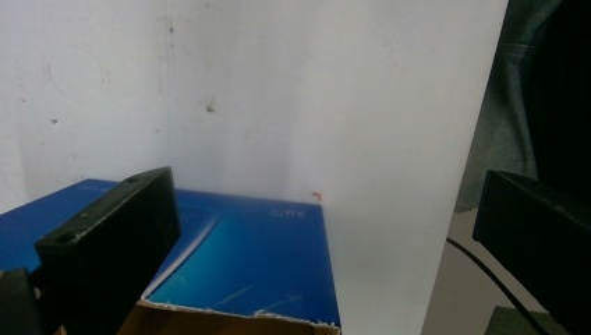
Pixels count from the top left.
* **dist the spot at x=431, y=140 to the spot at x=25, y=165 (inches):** 16.1
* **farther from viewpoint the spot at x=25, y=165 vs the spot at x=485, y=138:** spot at x=485, y=138
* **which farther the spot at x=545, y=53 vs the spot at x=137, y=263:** spot at x=545, y=53
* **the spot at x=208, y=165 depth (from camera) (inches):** 12.0
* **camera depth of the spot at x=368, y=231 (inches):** 12.8
